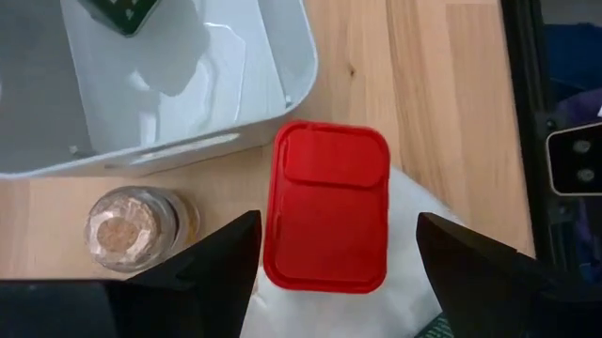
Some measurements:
The image puts the spot at pixel (x=402, y=207) at a depth of 17.8 cm.
Measured from the camera, the closer of the red paprika tin at (x=328, y=206) and the spot at pixel (x=469, y=292) is the spot at pixel (x=469, y=292).
The image puts the small jar at (x=129, y=228) at a depth of 13.1 cm.
Of the spot at pixel (x=39, y=114) and the spot at pixel (x=160, y=29), the one in front from the camera's view is the spot at pixel (x=39, y=114).
The spot at pixel (x=375, y=17) lies at roughly 21.9 cm from the camera.
The distance of the small jar at (x=129, y=228) from the red paprika tin at (x=328, y=206) is about 8.7 cm.
Seen from the camera, the spot at pixel (x=65, y=51) lies at a depth of 18.6 cm.
